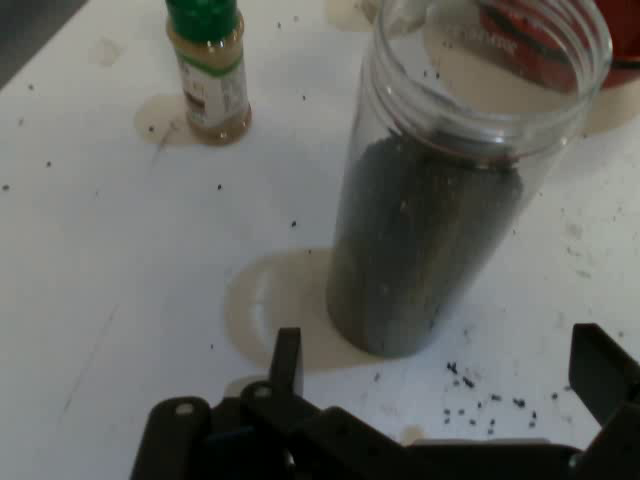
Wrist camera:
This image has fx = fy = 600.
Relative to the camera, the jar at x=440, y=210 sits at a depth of 0.18 meters.
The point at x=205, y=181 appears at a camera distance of 0.35 meters.
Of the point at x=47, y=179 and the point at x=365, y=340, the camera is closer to the point at x=365, y=340.
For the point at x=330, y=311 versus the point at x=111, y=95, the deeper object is the point at x=111, y=95.
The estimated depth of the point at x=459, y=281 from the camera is 0.23 meters.
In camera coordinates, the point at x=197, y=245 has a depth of 0.33 meters.
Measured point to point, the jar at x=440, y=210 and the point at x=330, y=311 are 0.14 meters apart.
